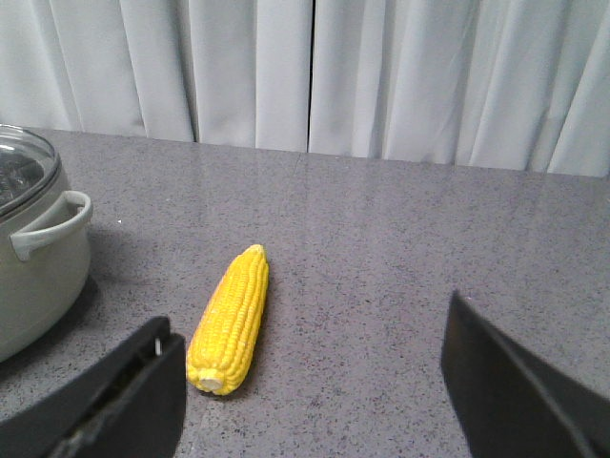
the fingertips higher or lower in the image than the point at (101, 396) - Higher.
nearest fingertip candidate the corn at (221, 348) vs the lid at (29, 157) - The corn.
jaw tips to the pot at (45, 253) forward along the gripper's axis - 9.8 in.
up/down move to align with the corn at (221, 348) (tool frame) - 6.0 in down.
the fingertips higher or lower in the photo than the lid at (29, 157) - Lower.
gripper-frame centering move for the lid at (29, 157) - 10.5 in left, 1.4 in down.
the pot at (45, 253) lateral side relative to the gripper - Left.
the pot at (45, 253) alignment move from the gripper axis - 8.4 in left, 3.6 in down.
